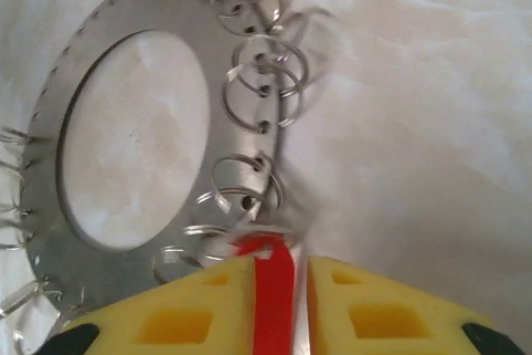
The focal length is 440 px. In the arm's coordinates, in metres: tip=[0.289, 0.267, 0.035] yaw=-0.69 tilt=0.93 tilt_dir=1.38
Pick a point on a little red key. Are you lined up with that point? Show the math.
Little red key: pixel (273, 342)
Spot straight below the gripper: (331, 275)
Error right in the picture ≈ -0.014 m
Error up in the picture ≈ -0.016 m
Picture right, in the arm's axes = (cos(yaw), sin(yaw)) = (cos(-0.69), sin(-0.69)) = (0.771, -0.637)
Picture up, in the arm's axes = (-sin(yaw), cos(yaw)) = (0.637, 0.771)
Move = error right · picture right + error up · picture up = -0.014 · (0.771, -0.637) + (-0.016) · (0.637, 0.771) = (-0.021, -0.003) m
Goal = tip + move = (0.289, 0.267) + (-0.021, -0.003) = (0.268, 0.264) m
Distance to move = √((-0.021)² + (-0.003)²) = 0.021 m
Lined up (within 0.02 m)? 0.021 ≥ 0.02, so no
